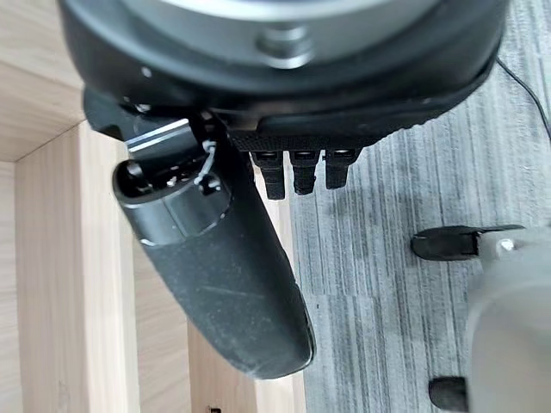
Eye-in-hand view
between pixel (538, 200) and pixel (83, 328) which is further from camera Pixel (538, 200).
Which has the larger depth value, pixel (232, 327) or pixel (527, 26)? I'd go with pixel (527, 26).
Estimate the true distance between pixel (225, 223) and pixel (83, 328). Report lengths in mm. I'd say 396 millimetres.
